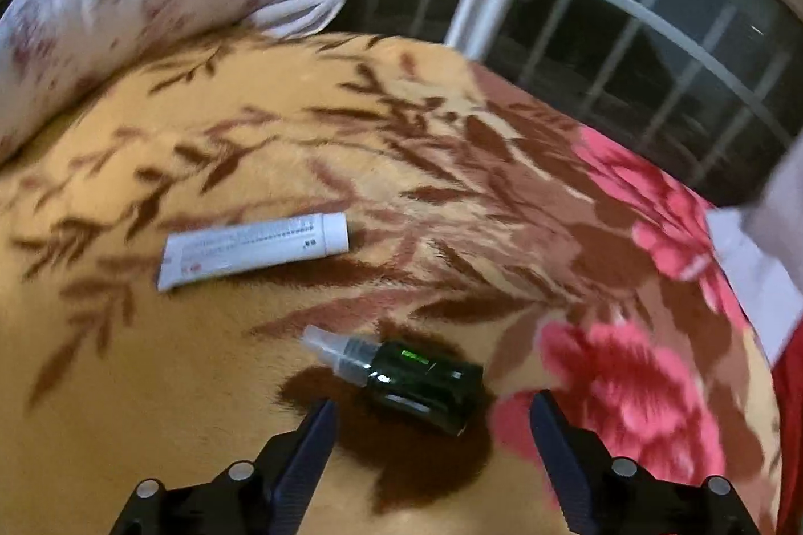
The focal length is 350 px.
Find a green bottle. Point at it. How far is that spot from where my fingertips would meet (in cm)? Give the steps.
Where the fingertips would meet: at (438, 409), depth: about 12.9 cm
Green bottle: at (437, 389), depth: about 15.0 cm
Ahead = object depth - fingertip depth = 15.0 - 12.9 = 2.1 cm
Right of the fingertips: about -0.1 cm
Down from the fingertips: about -0.3 cm
Total distance = sqrt(ahead^2 + right^2 + down^2) = sqrt(2.1^2 + (-0.1)^2 + (-0.3)^2) = 2.1 cm
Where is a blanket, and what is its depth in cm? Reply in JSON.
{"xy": [516, 243], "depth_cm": 24.7}
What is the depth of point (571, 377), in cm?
19.4
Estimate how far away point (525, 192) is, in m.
0.286
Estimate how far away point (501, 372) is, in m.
0.184
